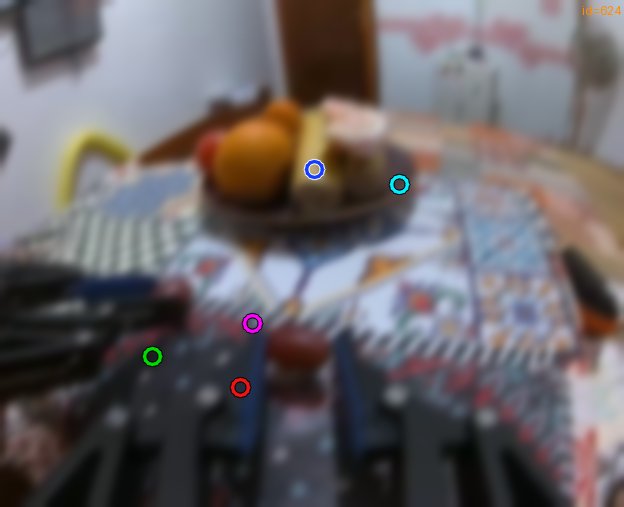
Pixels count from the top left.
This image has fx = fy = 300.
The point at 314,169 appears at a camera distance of 205 mm.
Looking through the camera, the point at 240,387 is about 79 mm away.
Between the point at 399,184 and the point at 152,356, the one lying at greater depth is the point at 399,184.
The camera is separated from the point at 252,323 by 162 mm.
